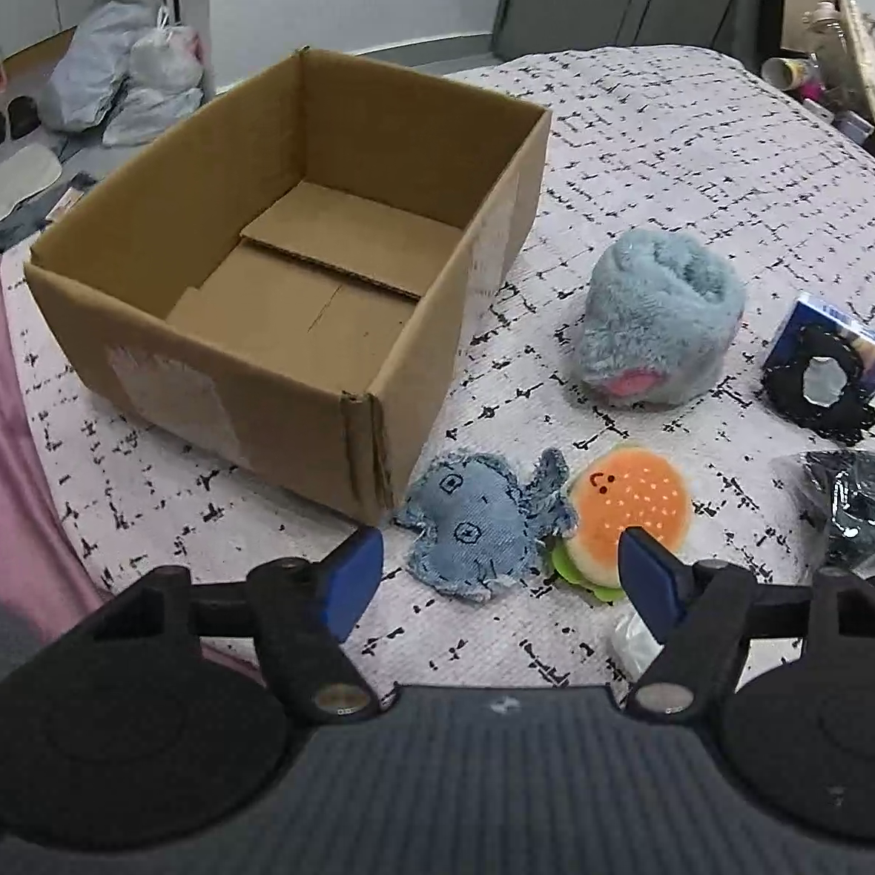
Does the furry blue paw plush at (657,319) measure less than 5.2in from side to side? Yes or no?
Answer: Yes
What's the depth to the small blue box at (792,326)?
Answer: Roughly 27.1cm
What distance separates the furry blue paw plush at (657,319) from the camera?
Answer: Roughly 23.0cm
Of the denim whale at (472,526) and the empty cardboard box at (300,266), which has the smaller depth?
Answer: The denim whale
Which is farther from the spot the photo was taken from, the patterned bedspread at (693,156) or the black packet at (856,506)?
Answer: The patterned bedspread
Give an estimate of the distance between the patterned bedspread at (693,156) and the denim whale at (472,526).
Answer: Roughly 38.1cm
